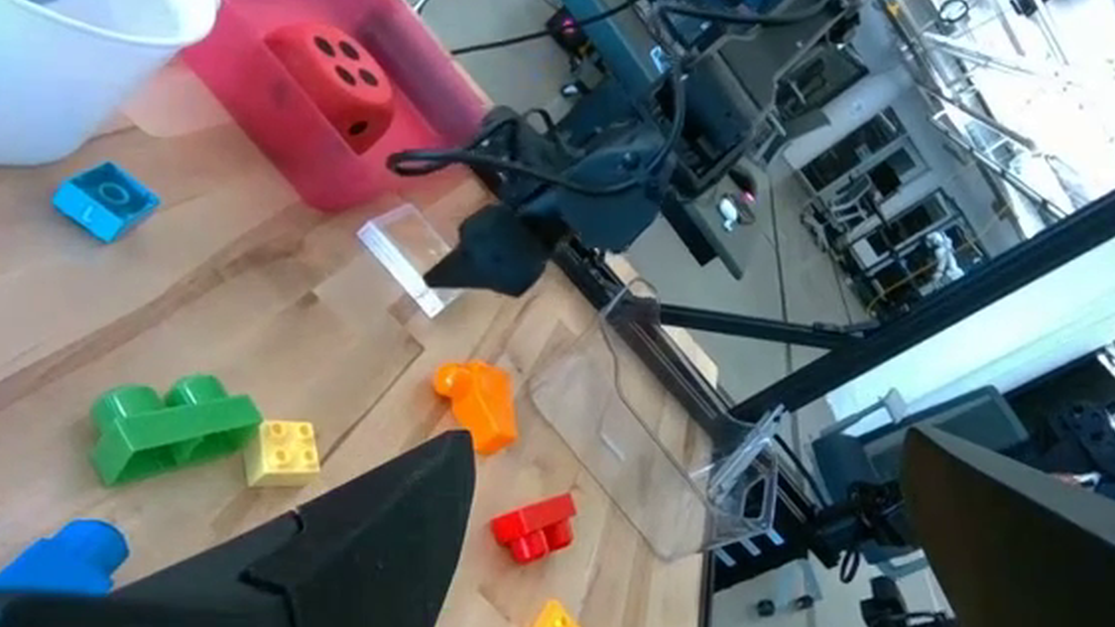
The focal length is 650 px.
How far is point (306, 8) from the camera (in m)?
0.571
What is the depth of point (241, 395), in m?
0.339
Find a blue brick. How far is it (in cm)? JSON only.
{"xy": [102, 199], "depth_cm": 34.4}
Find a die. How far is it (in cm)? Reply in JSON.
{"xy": [336, 70], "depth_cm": 47.6}
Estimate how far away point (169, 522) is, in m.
0.309
